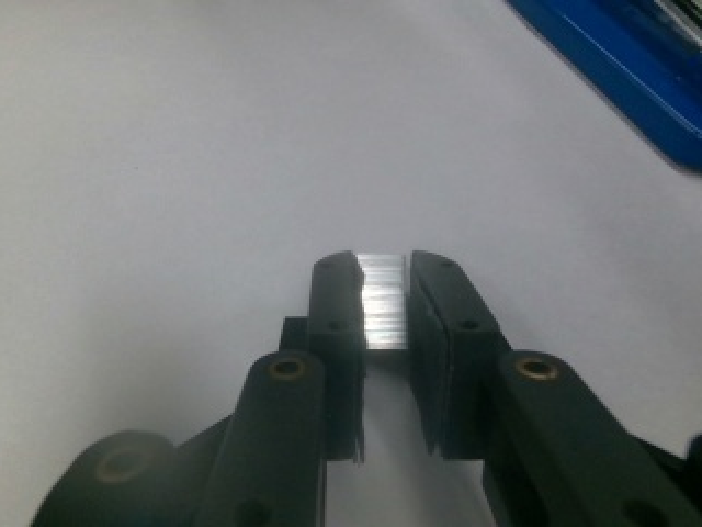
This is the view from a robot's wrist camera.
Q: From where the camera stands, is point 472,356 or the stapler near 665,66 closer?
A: Point 472,356
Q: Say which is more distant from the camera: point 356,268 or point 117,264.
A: Point 117,264
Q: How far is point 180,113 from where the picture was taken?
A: 15.7 cm
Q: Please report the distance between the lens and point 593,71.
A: 15.0 cm
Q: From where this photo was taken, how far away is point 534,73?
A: 15.6 cm
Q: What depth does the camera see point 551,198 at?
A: 13.0 cm
